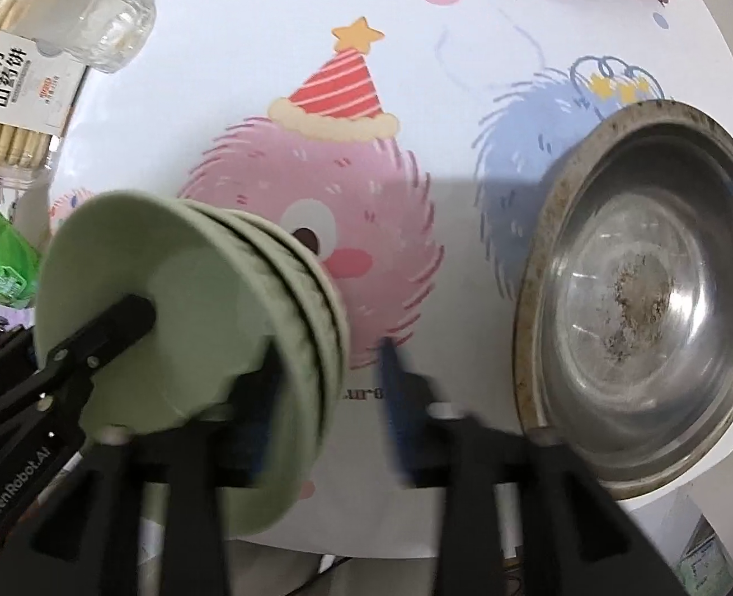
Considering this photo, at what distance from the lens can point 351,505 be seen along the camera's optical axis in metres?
0.20

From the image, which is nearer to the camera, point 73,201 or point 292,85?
point 292,85

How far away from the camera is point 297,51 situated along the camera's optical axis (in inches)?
6.38

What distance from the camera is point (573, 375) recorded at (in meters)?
0.16

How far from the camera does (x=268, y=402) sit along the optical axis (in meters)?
0.09

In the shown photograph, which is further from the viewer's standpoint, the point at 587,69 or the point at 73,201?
the point at 73,201

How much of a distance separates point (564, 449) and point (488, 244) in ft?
0.37

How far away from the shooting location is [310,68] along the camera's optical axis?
0.535 feet

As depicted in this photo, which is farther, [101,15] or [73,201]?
[73,201]

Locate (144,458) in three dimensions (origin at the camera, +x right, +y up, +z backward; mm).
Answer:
(-52, -41, -64)

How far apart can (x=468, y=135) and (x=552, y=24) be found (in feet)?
0.33

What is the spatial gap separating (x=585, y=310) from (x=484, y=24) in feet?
0.54

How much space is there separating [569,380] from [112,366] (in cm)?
22.6

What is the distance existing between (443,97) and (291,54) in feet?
0.31

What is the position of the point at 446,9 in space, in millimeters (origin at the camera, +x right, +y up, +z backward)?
(52, 163, -143)

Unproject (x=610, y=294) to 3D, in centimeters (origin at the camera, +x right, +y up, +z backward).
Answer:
(13.2, -0.2, -15.1)

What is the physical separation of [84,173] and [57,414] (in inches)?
9.74

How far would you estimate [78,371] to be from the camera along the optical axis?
0.09 metres

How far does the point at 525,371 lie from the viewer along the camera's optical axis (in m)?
0.12

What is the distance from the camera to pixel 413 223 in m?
0.17

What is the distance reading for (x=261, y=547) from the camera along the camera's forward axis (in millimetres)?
229
